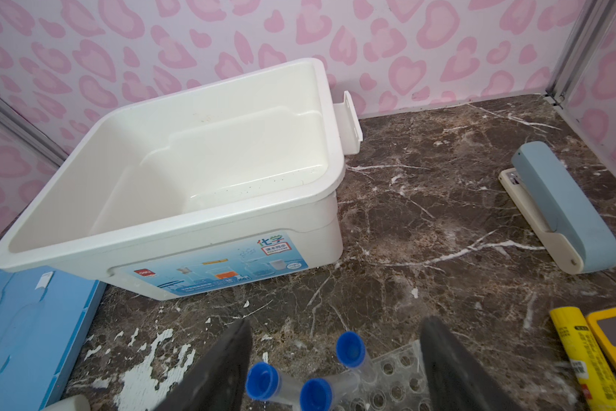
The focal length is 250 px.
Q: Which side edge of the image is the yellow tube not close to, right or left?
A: left
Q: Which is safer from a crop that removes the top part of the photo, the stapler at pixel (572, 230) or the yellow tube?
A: the yellow tube
